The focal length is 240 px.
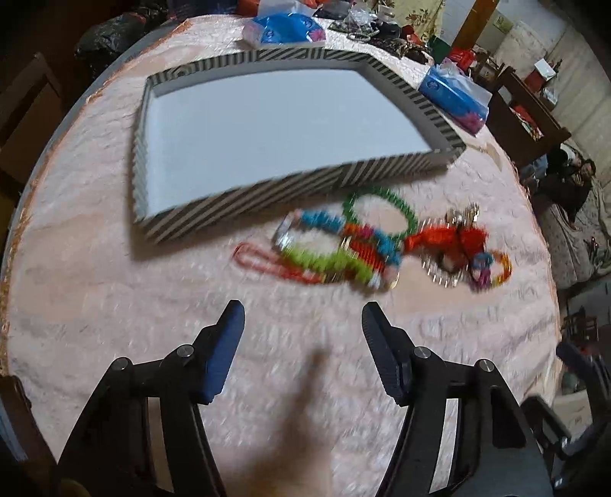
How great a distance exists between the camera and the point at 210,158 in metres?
0.19

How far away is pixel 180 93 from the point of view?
216 mm

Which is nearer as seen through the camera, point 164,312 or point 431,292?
point 164,312

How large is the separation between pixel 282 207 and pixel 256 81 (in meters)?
0.20

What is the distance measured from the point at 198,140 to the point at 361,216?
0.552ft

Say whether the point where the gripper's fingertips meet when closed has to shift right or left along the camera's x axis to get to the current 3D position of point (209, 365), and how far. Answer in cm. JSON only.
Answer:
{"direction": "left", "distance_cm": 3.2}

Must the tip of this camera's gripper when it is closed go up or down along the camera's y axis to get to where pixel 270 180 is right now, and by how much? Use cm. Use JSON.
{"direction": "up", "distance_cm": 7.9}

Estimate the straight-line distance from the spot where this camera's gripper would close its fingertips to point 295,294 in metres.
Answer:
0.03

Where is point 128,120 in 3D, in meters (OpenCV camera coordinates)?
(-0.214, -0.160, 0.196)

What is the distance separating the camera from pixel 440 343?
0.16 meters

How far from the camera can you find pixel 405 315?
0.538ft

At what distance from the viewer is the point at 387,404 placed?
137mm

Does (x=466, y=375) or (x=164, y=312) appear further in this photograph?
(x=164, y=312)

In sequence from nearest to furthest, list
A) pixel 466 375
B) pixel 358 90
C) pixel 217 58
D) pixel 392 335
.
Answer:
1. pixel 466 375
2. pixel 392 335
3. pixel 217 58
4. pixel 358 90

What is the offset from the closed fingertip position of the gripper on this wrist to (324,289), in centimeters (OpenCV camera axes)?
(1.6, -0.8, 3.2)

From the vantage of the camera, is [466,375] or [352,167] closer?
[466,375]

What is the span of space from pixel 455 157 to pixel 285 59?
0.840ft

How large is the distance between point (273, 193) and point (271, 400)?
0.458 ft

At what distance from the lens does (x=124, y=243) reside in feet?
0.49

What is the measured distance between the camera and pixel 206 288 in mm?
150

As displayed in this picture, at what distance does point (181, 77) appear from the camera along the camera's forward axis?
20.4cm

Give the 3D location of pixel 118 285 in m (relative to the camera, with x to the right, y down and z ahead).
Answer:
(-0.140, 0.026, 0.137)

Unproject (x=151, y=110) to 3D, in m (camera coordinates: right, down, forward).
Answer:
(-0.180, -0.167, 0.200)

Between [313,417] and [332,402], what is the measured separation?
0.02 meters

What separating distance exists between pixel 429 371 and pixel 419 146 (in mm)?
260

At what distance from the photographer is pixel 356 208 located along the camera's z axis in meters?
0.19

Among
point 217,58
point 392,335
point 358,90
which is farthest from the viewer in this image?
point 358,90
